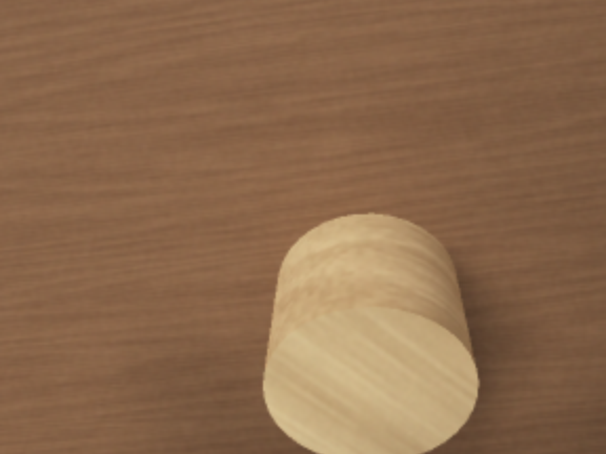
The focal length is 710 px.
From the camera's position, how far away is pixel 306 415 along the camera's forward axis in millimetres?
124

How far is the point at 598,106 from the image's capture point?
0.120m

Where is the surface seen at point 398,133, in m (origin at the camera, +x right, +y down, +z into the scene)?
(0.017, -0.017, 0.125)

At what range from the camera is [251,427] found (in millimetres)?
167

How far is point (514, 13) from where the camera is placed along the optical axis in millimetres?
113

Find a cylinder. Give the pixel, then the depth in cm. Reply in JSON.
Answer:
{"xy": [369, 341], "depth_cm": 11.5}

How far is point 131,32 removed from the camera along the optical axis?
4.67 inches

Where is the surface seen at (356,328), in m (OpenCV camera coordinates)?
(0.009, 0.016, 0.113)

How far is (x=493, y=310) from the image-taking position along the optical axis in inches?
5.71

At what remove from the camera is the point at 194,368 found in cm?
15.8

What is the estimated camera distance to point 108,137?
0.129 m
